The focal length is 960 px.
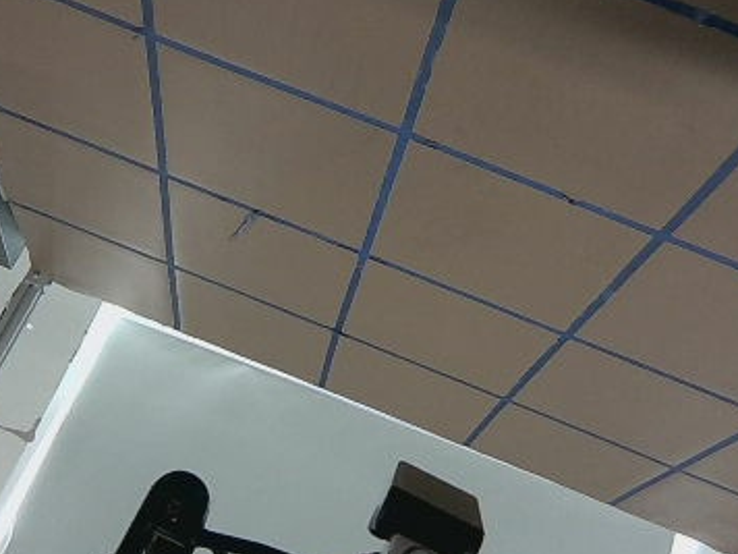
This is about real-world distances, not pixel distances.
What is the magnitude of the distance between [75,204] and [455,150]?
57.7 centimetres

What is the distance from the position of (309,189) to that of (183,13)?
0.237 m

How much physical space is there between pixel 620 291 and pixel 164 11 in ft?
1.621

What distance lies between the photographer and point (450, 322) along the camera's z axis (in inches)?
44.45

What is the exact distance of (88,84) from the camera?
947 millimetres

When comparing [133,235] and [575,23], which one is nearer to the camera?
[575,23]

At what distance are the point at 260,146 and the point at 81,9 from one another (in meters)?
0.204

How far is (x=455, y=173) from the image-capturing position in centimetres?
86.4

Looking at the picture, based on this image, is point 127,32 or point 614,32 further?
point 127,32

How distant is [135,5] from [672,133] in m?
0.447

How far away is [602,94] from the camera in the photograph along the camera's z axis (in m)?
0.713

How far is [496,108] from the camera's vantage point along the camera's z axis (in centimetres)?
76.7

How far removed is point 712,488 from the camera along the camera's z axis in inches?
50.55

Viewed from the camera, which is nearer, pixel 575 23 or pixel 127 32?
pixel 575 23

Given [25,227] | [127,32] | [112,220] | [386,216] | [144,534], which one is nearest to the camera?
[144,534]

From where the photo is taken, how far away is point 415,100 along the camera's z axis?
0.795 metres

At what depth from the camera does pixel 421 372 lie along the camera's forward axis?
4.210ft

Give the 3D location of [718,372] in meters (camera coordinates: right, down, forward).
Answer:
(0.361, 0.099, 1.008)

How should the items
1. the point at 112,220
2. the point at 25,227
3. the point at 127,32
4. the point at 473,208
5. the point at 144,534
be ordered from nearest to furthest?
the point at 144,534 < the point at 127,32 < the point at 473,208 < the point at 112,220 < the point at 25,227

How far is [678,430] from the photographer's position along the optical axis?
116.6 centimetres

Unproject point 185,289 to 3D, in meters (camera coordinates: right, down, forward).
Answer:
(-0.254, 0.017, 1.328)

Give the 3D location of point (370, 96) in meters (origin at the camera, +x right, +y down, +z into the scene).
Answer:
(0.001, -0.150, 0.809)

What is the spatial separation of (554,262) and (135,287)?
687mm
